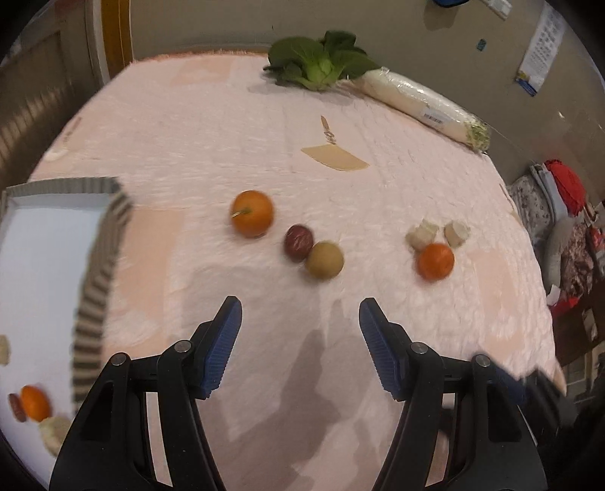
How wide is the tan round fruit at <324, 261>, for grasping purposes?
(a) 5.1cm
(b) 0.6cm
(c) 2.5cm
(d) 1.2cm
c
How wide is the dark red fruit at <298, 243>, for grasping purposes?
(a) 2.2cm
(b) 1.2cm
a
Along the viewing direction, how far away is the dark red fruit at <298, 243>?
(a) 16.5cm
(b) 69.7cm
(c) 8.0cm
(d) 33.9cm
a
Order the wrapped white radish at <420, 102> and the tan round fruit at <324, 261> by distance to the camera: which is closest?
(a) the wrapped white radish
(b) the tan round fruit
b
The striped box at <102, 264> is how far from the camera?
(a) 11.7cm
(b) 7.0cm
a
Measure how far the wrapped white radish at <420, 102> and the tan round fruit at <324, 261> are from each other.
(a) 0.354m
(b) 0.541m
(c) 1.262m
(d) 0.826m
a
